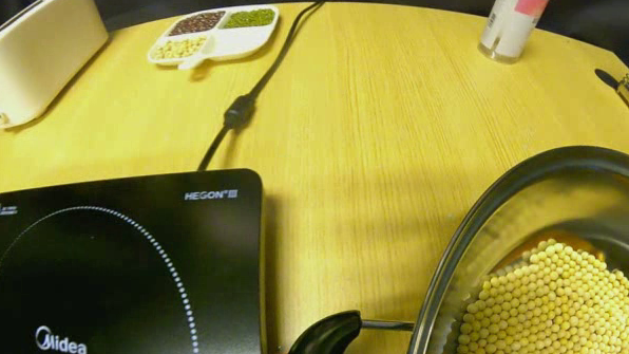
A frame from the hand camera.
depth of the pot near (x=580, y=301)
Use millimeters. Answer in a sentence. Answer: The camera sees the pot near (x=580, y=301) at a depth of 156mm.
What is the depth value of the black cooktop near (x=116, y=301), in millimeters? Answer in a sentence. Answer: The estimated depth of the black cooktop near (x=116, y=301) from the camera is 155mm.
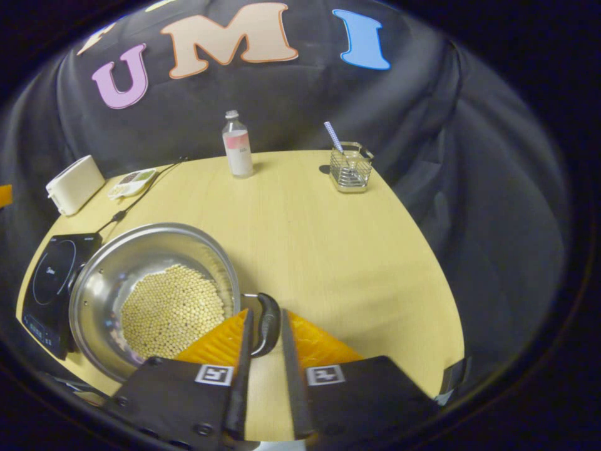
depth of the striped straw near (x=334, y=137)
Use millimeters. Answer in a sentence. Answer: The camera sees the striped straw near (x=334, y=137) at a depth of 443mm.
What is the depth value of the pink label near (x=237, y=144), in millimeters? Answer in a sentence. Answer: The estimated depth of the pink label near (x=237, y=144) from the camera is 435mm.
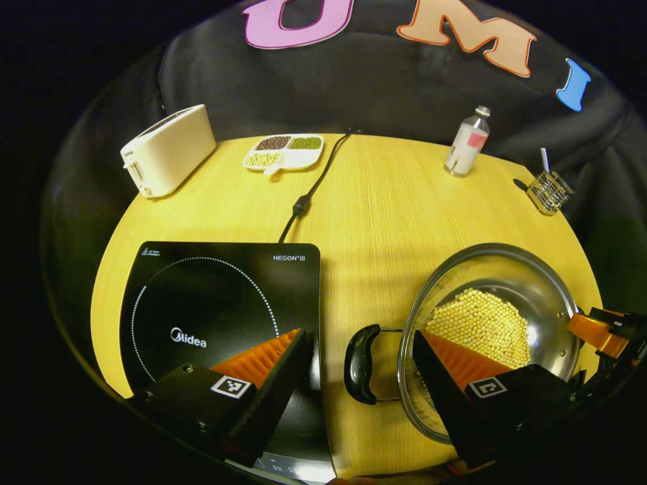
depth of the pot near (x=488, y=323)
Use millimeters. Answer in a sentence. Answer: The camera sees the pot near (x=488, y=323) at a depth of 189mm.
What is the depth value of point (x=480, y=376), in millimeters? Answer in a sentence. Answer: The estimated depth of point (x=480, y=376) from the camera is 66mm.
